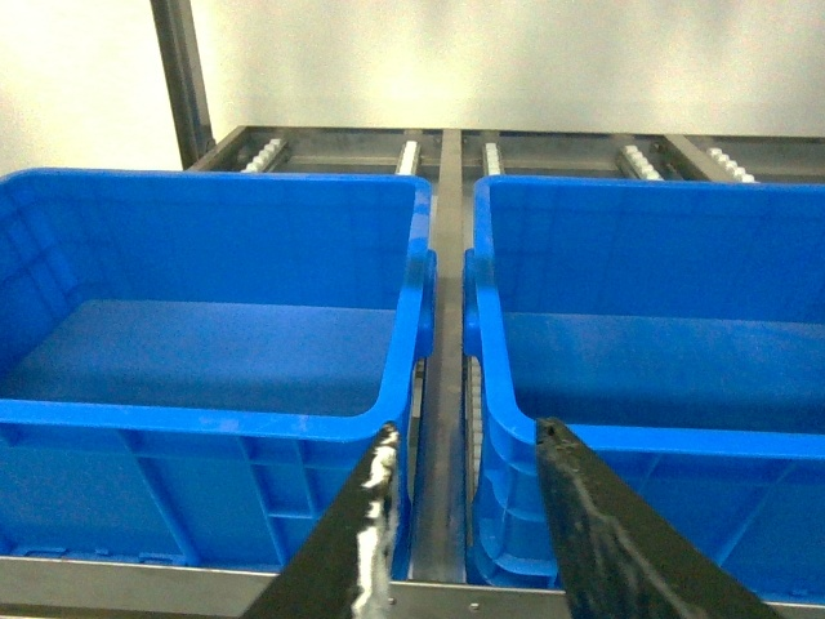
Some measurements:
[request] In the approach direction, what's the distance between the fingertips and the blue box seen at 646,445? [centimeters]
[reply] ~10.3 cm.
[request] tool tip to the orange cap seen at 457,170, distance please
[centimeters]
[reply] Not in frame.
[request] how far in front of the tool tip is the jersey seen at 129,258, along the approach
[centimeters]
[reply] Not visible.
